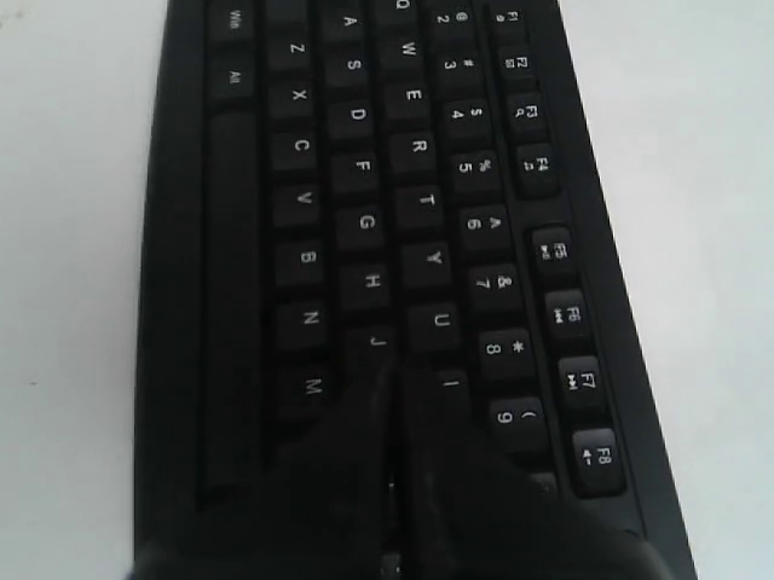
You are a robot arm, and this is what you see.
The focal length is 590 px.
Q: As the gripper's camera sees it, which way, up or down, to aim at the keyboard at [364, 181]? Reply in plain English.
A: Looks like up.
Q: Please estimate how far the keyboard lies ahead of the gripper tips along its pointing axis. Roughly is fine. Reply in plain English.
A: Looks like 8 cm.
